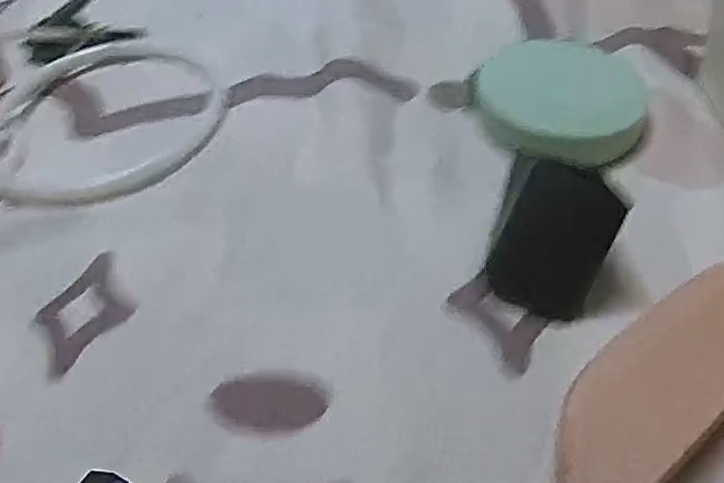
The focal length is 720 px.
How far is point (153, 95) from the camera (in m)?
0.209
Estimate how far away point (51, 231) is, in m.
0.170
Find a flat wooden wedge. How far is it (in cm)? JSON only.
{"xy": [674, 390], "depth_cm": 12.6}
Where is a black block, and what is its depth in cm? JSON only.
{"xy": [551, 245], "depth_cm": 15.1}
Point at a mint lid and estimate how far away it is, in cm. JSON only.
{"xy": [564, 101], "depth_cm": 19.3}
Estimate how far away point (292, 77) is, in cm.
21.2
